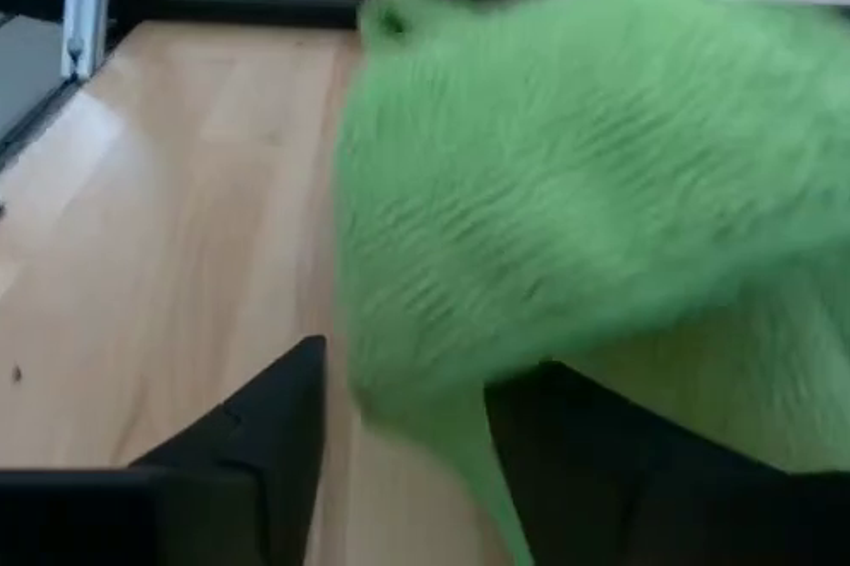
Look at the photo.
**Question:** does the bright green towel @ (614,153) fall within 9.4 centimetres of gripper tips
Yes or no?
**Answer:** Yes

